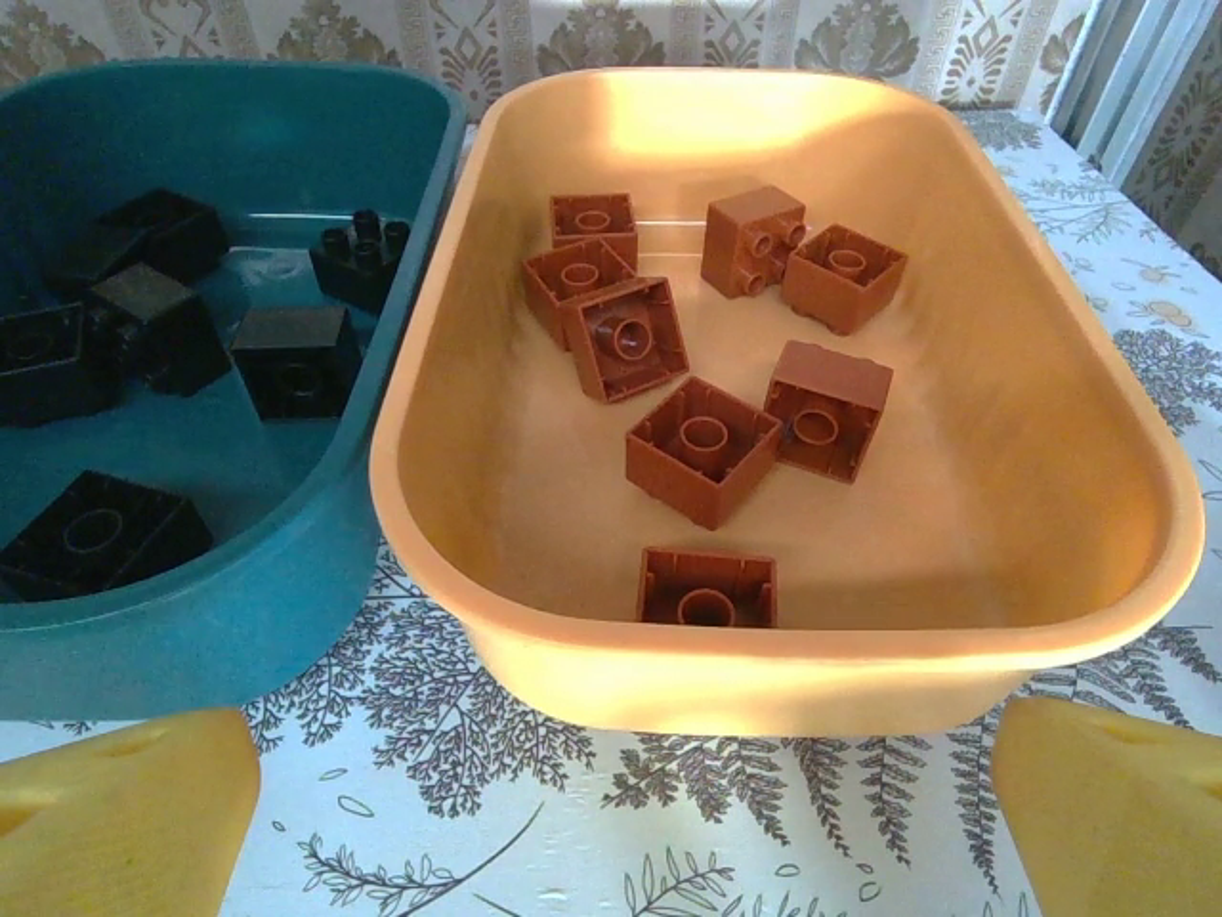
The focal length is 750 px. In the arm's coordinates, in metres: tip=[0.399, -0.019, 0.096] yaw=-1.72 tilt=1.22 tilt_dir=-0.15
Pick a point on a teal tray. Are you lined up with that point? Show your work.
Teal tray: pixel (231, 612)
Spot straight below the gripper: (625, 913)
Offset right in the image ≈ -0.075 m
Offset up in the image ≈ 0.039 m
Image right, in the arm's axes = (cos(yaw), sin(yaw)) = (cos(-1.72), sin(-1.72)) = (-0.149, -0.989)
Image up, in the arm's axes = (-sin(yaw), cos(yaw)) = (0.989, -0.149)
Move = offset right * image right + offset up * image up = -0.075 * (-0.149, -0.989) + 0.039 * (0.989, -0.149) = (0.050, 0.068) m
New position = tip + move = (0.399, -0.019) + (0.050, 0.068) = (0.449, 0.049) m
Distance to move = sqrt(0.050^2 + 0.068^2) = 0.084 m
Lined up (within 0.02 m)? 0.084 >= 0.02, so no
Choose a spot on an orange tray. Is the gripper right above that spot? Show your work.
Orange tray: pixel (764, 660)
Spot straight below the gripper: (625, 913)
Offset right in the image ≈ 0.022 m
Offset up in the image ≈ 0.018 m
Image right, in the arm's axes = (cos(yaw), sin(yaw)) = (cos(-1.72), sin(-1.72)) = (-0.149, -0.989)
Image up, in the arm's axes = (-sin(yaw), cos(yaw)) = (0.989, -0.149)
Move = offset right * image right + offset up * image up = 0.022 * (-0.149, -0.989) + 0.018 * (0.989, -0.149) = (0.015, -0.024) m
New position = tip + move = (0.399, -0.019) + (0.015, -0.024) = (0.414, -0.043) m
Distance to move = sqrt(0.015^2 + (-0.024)^2) = 0.028 m
Lined up (within 0.02 m)? 0.028 >= 0.02, so no
